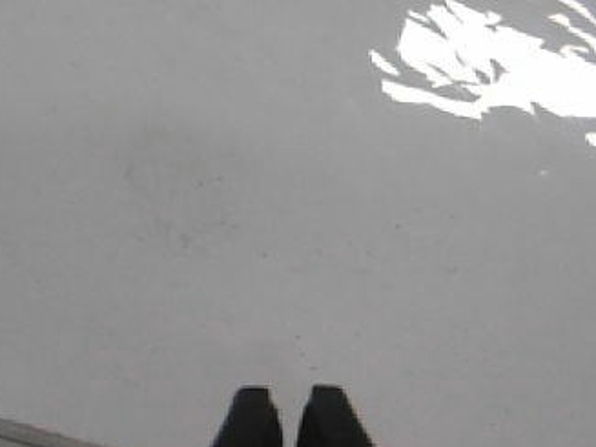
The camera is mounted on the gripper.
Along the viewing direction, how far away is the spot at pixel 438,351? The spot at pixel 438,351 appears at a camera distance of 0.164 m.
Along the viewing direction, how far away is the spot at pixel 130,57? The spot at pixel 130,57 appears at a camera distance of 0.171 m.
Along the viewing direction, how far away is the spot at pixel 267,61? The spot at pixel 267,61 appears at a camera distance of 0.172 m.
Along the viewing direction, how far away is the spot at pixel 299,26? The spot at pixel 299,26 appears at a camera distance of 0.174 m.
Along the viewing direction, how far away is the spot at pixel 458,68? The spot at pixel 458,68 appears at a camera distance of 0.175 m.
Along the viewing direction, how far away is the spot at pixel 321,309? The spot at pixel 321,309 appears at a camera distance of 0.164 m.
